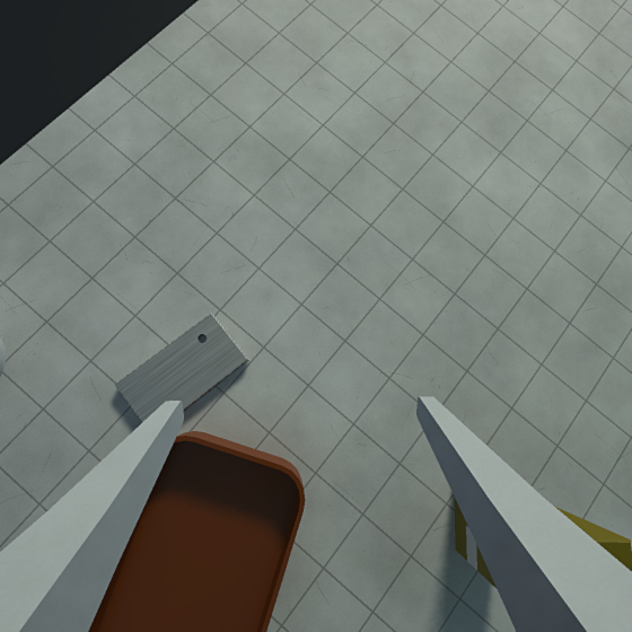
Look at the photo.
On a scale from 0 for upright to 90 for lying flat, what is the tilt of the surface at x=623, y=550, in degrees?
90
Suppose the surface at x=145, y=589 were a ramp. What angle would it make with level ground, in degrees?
0
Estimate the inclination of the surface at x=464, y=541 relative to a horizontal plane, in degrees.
90
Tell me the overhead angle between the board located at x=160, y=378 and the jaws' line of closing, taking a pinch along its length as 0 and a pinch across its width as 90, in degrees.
38
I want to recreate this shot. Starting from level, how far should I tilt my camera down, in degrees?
78
